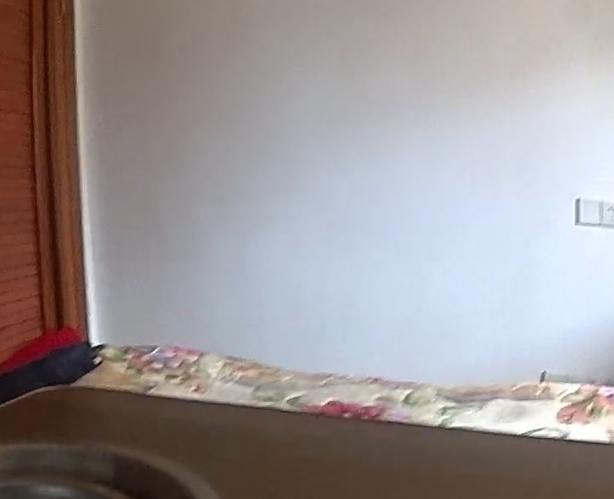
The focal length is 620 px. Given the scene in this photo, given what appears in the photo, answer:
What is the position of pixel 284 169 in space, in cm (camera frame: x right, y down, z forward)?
(-7.3, -28.9, 224.6)

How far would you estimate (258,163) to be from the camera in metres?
2.266

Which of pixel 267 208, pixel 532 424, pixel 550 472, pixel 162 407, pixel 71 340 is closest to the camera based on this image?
pixel 550 472

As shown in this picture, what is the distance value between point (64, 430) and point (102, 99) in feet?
7.066

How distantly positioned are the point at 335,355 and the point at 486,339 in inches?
21.61

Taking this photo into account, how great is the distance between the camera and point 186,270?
2365 millimetres

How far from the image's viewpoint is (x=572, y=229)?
2.016 meters

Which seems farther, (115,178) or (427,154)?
(115,178)

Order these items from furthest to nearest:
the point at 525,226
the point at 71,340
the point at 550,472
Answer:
the point at 525,226
the point at 71,340
the point at 550,472

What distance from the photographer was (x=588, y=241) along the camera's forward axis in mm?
2003

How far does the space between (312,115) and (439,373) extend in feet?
3.280

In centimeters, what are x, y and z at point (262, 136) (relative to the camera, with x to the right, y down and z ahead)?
(-15.2, -41.0, 225.2)

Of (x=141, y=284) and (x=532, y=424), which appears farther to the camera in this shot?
(x=141, y=284)

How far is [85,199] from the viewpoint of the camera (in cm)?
245.0

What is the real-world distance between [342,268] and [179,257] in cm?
62.7

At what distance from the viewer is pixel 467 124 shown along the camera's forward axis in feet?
6.820

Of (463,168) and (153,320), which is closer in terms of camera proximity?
(463,168)

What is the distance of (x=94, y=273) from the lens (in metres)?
2.467

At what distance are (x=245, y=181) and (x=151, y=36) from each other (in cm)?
70.4

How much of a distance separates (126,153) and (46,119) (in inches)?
40.81

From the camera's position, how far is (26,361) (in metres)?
1.228

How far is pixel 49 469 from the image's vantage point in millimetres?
194

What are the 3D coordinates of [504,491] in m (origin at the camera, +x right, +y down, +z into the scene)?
(0.138, 0.154, 0.385)
